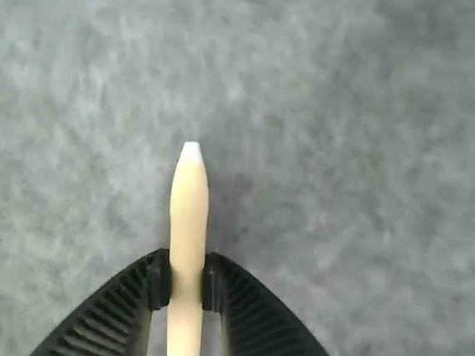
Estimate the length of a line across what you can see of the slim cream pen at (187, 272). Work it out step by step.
True size ≈ 1.0 cm
Edge pixels: (170, 272), (202, 273)
Size in the image = √((202 − 170)² + (273 − 272)²) = 32 px
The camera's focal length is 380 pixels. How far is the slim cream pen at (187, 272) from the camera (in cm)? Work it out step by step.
Depth = focal length × true size / size in the image = 380 × 1.0 / 32 = 11.9 cm
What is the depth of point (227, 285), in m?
0.110
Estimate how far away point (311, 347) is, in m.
0.089
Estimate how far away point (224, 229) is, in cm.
12.4
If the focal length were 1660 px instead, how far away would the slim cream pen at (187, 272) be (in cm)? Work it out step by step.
Depth = focal length × true size / size in the image = 1660 × 1.0 / 32 = 51.9 cm
